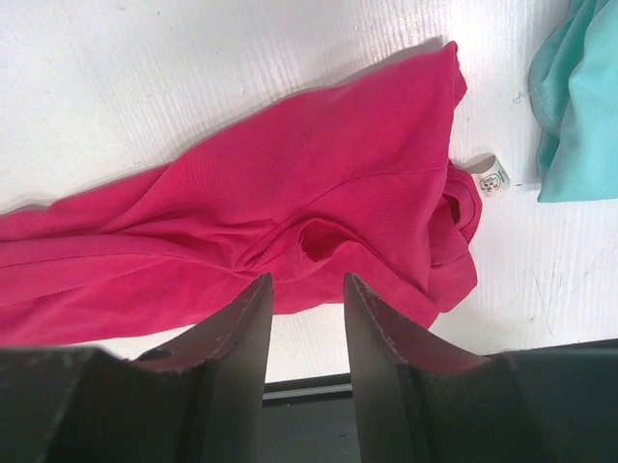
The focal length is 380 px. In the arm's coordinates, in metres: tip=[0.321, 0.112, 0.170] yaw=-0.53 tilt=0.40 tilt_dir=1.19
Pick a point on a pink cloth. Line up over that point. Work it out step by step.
Pink cloth: pixel (335, 182)
Where the gripper would land: (320, 177)
Offset right in the image ≈ 0.011 m
Offset up in the image ≈ -0.005 m
Image right, in the arm's axes = (cos(yaw), sin(yaw)) = (cos(-0.53), sin(-0.53)) = (0.863, -0.506)
Image up, in the arm's axes = (-sin(yaw), cos(yaw)) = (0.506, 0.863)
Move = offset right · image right + offset up · image up = 0.011 · (0.863, -0.506) + (-0.005) · (0.506, 0.863) = (0.007, -0.010) m
New position = tip + move = (0.321, 0.112) + (0.007, -0.010) = (0.328, 0.102) m
Distance to move = √(0.007² + (-0.010)²) = 0.012 m
Already lined up (within 0.02 m)? 0.012 < 0.02, so yes
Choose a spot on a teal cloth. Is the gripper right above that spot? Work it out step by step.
Teal cloth: pixel (574, 69)
Where the gripper would land: (320, 177)
Offset right in the image ≈ 0.143 m
Offset up in the image ≈ 0.070 m
Image right, in the arm's axes = (cos(yaw), sin(yaw)) = (cos(-0.53), sin(-0.53)) = (0.863, -0.506)
Image up, in the arm's axes = (-sin(yaw), cos(yaw)) = (0.506, 0.863)
Move = offset right · image right + offset up · image up = 0.143 · (0.863, -0.506) + 0.070 · (0.506, 0.863) = (0.159, -0.012) m
New position = tip + move = (0.321, 0.112) + (0.159, -0.012) = (0.480, 0.100) m
Distance to move = √(0.159² + (-0.012)²) = 0.159 m
Lined up (within 0.02 m)? 0.159 ≥ 0.02, so no
